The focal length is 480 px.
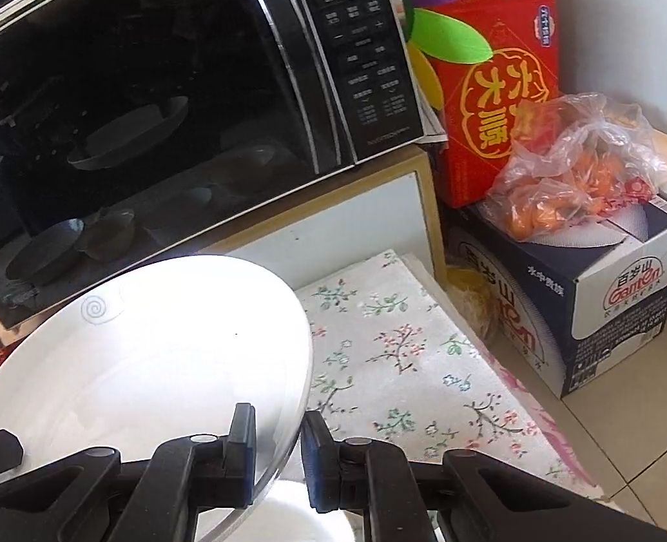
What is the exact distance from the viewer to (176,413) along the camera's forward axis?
170mm

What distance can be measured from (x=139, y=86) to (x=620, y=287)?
1.942 feet

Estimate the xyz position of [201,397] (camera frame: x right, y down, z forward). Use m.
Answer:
(-0.050, 0.048, 0.173)

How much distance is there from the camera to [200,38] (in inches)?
13.06

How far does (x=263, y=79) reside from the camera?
14.48 inches

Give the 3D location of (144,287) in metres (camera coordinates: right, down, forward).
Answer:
(-0.087, 0.007, 0.210)

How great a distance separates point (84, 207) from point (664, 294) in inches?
29.95

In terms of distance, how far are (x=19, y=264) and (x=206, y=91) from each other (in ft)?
0.72

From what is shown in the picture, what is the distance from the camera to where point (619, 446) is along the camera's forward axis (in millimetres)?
562

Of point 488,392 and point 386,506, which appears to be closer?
point 386,506

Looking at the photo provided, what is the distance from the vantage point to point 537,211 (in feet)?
1.82

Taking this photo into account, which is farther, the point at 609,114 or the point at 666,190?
the point at 666,190

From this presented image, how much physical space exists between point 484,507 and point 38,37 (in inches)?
15.13

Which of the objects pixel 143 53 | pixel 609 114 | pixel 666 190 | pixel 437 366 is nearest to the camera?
pixel 143 53

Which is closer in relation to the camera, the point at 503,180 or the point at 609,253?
the point at 609,253

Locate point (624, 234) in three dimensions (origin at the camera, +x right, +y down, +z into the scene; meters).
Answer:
(0.382, -0.053, 0.542)

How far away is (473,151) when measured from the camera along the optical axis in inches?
25.12

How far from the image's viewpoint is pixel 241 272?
0.19 metres

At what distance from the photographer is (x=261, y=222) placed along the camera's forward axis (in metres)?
0.47

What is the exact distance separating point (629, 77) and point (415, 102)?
16.15 inches

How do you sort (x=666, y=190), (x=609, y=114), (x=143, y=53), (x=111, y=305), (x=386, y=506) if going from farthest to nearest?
(x=666, y=190) > (x=609, y=114) > (x=143, y=53) > (x=111, y=305) > (x=386, y=506)

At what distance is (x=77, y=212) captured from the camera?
1.176ft

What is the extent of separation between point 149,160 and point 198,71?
0.273ft
